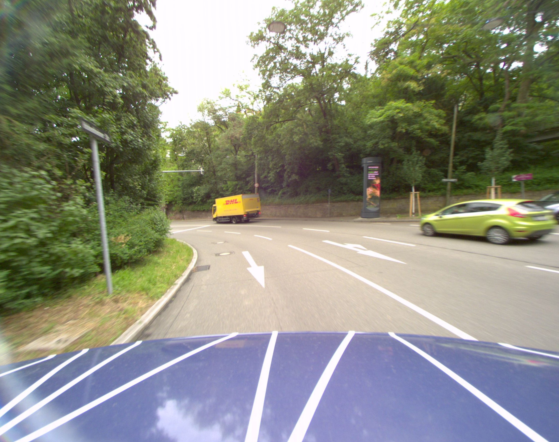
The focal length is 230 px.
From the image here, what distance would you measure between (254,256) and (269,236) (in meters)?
6.10

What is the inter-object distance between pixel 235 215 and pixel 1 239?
78.0ft

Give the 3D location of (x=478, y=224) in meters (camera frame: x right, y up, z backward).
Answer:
(6.72, -0.10, -7.81)

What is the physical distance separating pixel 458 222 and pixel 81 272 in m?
11.3

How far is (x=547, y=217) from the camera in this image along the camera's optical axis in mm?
6319

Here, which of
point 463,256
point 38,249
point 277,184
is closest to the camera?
point 38,249

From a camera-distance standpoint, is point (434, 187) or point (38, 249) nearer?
point (38, 249)

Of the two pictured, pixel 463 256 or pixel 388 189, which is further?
pixel 388 189

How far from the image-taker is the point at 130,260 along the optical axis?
17.8ft

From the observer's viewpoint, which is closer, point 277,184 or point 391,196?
point 391,196

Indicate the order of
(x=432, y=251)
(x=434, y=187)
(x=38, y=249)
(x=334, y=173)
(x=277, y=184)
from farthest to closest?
(x=277, y=184) → (x=334, y=173) → (x=434, y=187) → (x=432, y=251) → (x=38, y=249)

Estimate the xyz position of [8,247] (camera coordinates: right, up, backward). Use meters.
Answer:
(-3.55, -0.34, -2.91)

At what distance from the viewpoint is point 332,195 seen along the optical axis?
2455 centimetres

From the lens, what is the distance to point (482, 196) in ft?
59.6

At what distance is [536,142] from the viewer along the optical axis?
71.6 feet

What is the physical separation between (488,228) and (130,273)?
1095 cm

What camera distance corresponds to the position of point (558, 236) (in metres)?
6.09

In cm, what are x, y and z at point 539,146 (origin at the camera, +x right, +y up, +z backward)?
(2616, 752, -2320)

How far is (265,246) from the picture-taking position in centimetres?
1123

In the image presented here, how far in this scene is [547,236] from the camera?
6.17 meters

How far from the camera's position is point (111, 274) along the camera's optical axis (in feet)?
18.3

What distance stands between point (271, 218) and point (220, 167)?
13010 mm

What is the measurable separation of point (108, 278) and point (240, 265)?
365 cm
